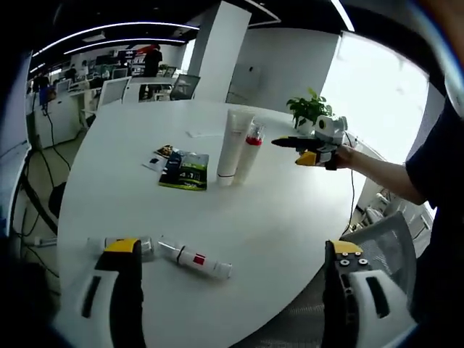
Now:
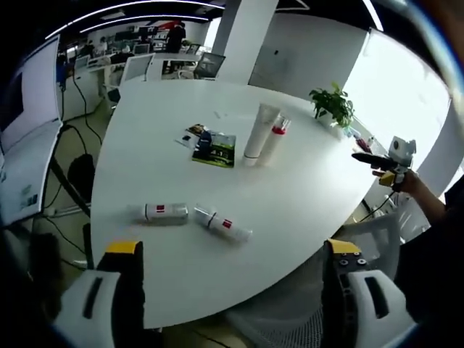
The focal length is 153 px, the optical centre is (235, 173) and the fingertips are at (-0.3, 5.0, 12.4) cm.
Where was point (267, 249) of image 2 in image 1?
[255, 283]
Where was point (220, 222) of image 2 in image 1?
[191, 258]
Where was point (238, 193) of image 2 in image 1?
[212, 219]
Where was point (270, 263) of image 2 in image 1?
[260, 300]
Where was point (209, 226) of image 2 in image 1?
[179, 262]
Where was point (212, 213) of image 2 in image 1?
[180, 247]
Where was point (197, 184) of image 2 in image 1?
[164, 212]
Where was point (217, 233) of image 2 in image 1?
[191, 270]
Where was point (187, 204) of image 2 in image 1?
[150, 237]
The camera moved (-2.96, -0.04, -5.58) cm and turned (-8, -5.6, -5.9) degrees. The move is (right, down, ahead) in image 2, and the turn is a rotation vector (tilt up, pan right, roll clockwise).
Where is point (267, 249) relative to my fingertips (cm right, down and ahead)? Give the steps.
Same point in image 1: (255, 283)
Lens distortion: too large to triangulate
Depth ≈ 28.5 cm
Right of the camera ≈ 6.8 cm
Down from the camera ≈ 15.8 cm
From the fingertips = (right, down, depth) − fingertips = (6.8, 15.8, 28.5) − (-0.3, 5.0, 12.4) = (7.1, 10.8, 16.1) cm
Would closing now pinch that exact spot? no
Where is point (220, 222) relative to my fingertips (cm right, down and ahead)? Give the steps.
Same point in image 1: (191, 258)
Lens distortion: too large to triangulate
Depth ≈ 27.4 cm
Right of the camera ≈ -2.7 cm
Down from the camera ≈ 9.1 cm
From the fingertips = (right, down, depth) − fingertips = (-2.7, 9.1, 27.4) − (-0.3, 5.0, 12.4) = (-2.4, 4.1, 15.0) cm
Would closing now pinch that exact spot? no
